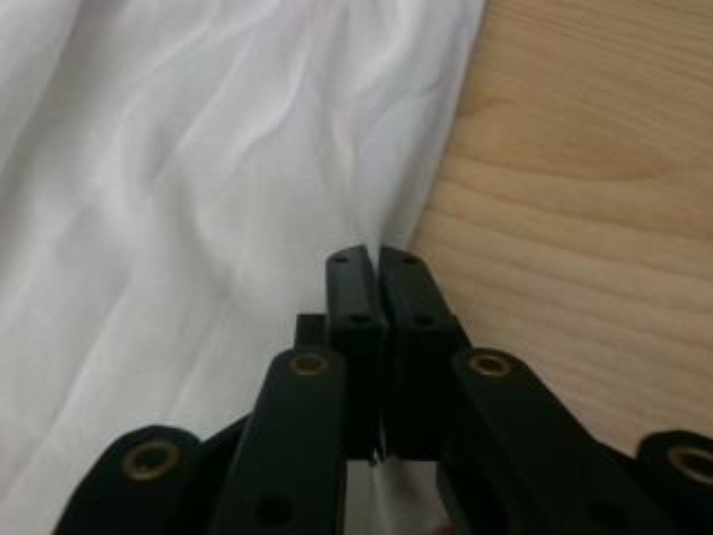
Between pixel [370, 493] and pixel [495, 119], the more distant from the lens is pixel [495, 119].
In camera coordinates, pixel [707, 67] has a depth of sixteen centimetres.
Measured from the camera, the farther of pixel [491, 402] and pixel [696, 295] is pixel [696, 295].
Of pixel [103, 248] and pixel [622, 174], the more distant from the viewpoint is pixel [622, 174].
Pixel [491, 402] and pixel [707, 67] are sixteen centimetres apart.
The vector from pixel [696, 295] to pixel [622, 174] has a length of four centimetres.
